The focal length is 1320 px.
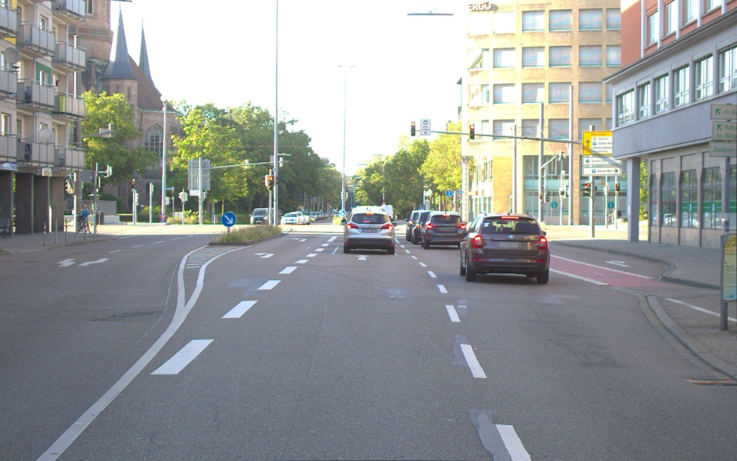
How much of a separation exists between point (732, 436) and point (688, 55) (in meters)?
45.5

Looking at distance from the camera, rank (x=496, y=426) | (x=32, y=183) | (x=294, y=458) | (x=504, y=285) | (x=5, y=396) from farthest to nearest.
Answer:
(x=32, y=183)
(x=504, y=285)
(x=5, y=396)
(x=496, y=426)
(x=294, y=458)

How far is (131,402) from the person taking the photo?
1060 cm

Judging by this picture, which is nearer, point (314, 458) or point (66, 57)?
point (314, 458)

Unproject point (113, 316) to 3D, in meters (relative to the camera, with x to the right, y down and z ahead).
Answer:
(-3.56, 1.27, 18.56)

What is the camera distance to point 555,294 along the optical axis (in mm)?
24020

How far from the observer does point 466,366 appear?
43.3ft

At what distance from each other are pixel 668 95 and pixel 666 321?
3928 centimetres

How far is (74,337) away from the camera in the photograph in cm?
1574

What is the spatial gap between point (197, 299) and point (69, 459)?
1336 centimetres

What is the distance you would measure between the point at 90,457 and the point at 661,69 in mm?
52039

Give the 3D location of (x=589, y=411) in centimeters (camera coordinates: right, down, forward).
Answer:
(178, 147, 1051)

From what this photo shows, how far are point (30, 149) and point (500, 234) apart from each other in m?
41.6

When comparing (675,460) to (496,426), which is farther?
(496,426)

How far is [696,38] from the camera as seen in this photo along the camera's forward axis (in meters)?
49.8

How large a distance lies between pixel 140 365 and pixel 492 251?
1440cm

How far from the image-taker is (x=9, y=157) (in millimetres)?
57470

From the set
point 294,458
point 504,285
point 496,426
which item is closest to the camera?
point 294,458

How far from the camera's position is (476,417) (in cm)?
991

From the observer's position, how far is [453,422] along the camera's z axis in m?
9.80

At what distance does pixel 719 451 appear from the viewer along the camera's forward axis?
28.9 ft

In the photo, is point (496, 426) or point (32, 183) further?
point (32, 183)

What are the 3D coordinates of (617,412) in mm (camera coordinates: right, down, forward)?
(2038, 1496, 10641)
